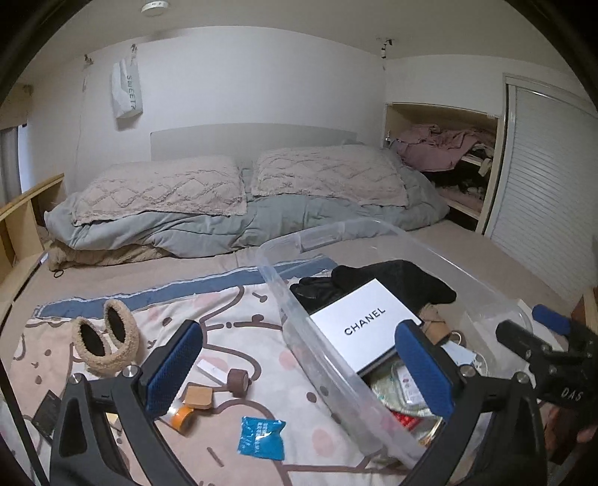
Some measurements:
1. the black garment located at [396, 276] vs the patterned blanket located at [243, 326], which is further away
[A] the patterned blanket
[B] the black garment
[A] the patterned blanket
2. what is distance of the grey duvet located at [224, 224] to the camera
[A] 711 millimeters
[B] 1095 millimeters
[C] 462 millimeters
[A] 711 millimeters
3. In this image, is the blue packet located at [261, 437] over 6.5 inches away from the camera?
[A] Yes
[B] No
[A] Yes
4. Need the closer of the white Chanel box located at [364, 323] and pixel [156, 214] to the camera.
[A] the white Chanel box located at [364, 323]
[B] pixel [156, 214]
[A] the white Chanel box located at [364, 323]
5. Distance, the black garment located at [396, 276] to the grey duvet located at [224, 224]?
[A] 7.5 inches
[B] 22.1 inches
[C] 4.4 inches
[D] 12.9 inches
[B] 22.1 inches
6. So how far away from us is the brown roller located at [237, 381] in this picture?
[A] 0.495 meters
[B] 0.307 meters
[B] 0.307 meters
